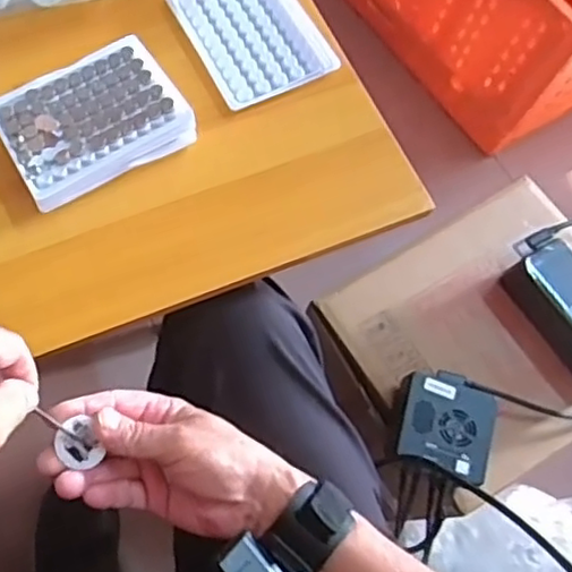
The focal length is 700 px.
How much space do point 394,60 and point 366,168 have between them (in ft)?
2.139

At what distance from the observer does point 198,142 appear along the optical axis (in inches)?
21.04

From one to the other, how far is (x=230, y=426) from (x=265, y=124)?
0.233 m

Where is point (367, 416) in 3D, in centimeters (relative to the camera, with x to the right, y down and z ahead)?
(6.8, 11.7, 67.4)

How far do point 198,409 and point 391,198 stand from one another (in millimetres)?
218

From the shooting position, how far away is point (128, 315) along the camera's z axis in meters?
0.531

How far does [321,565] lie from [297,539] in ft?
0.062

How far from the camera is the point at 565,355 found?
2.266ft

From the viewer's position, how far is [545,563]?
88.8cm

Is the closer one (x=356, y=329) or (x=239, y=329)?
(x=239, y=329)

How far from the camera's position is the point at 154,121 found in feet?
1.610

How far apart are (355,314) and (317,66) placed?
247 millimetres

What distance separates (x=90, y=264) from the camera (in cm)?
51.5

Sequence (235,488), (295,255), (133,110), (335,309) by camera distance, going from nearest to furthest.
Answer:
1. (235,488)
2. (133,110)
3. (295,255)
4. (335,309)

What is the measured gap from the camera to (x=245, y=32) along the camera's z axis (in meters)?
0.558

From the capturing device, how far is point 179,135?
500 mm

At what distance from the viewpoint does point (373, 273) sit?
71.4 centimetres

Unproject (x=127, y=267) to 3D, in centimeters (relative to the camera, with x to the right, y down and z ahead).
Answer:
(-12.5, -1.5, 52.9)

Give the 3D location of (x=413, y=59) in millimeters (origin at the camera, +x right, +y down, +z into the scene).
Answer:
(192, -358, 1114)

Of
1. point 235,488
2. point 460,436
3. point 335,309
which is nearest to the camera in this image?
point 235,488

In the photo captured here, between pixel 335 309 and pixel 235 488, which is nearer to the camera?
pixel 235 488

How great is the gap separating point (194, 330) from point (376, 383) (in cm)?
22.2

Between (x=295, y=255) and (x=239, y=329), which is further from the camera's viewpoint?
(x=295, y=255)
